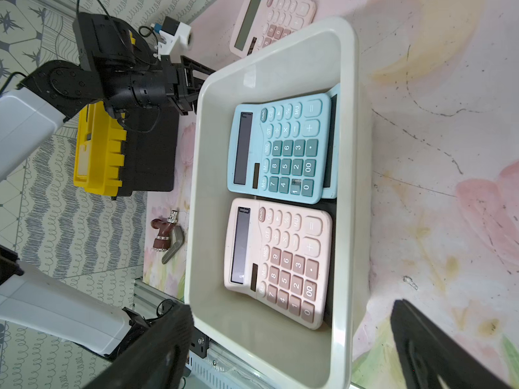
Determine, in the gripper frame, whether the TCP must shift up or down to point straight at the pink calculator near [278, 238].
Down

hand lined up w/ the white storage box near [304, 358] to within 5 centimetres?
No

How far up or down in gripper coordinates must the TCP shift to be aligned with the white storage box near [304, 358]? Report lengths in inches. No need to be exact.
Down: 5 inches

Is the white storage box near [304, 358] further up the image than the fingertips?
No

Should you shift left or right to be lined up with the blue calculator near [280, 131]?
Left

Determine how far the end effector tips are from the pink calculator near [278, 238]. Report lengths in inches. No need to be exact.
7 inches

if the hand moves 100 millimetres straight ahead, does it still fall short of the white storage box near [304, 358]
No

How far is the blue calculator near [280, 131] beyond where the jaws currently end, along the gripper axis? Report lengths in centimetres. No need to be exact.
22 centimetres

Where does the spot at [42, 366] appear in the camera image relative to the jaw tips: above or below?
Below

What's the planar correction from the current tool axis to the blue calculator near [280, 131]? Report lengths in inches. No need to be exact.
Left: 1 inch; up: 1 inch

